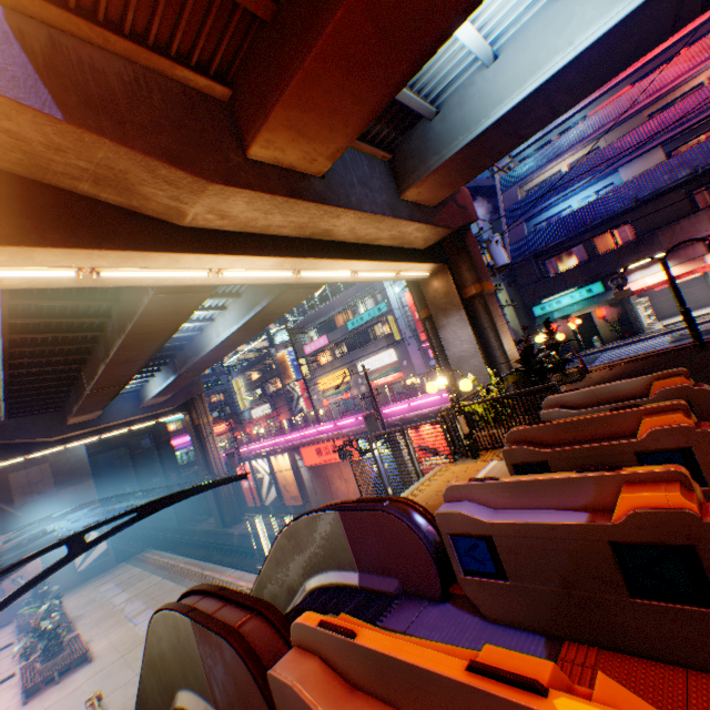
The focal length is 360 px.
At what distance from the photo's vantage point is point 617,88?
2528 cm

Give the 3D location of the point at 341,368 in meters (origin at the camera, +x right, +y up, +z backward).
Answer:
(-1.57, -1.57, -40.22)

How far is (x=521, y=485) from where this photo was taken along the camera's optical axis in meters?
3.06

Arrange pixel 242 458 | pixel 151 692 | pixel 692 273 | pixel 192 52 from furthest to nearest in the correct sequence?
pixel 242 458 → pixel 692 273 → pixel 192 52 → pixel 151 692

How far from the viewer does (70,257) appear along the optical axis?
20.1 ft

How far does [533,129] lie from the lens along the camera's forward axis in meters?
9.97

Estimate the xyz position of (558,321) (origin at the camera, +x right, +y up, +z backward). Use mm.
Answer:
(13825, 2298, -24109)

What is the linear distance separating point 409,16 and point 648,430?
6751 mm

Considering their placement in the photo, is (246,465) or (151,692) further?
(246,465)

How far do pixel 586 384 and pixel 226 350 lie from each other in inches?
772

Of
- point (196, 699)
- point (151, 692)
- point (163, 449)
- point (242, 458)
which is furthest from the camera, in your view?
point (163, 449)

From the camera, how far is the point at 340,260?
1052 cm

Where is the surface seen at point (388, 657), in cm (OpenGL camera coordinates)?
(16, -139, -164)

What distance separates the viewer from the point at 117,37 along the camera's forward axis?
5.74 meters

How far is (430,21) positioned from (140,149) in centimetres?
514

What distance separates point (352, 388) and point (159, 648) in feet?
117

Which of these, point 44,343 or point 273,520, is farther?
point 44,343

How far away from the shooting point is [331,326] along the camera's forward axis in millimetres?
40344

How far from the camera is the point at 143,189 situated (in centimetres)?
634

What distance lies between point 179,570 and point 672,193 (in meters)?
41.7

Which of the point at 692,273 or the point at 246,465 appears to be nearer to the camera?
the point at 692,273

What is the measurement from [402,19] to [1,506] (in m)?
46.3

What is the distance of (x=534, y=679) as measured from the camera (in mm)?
1236
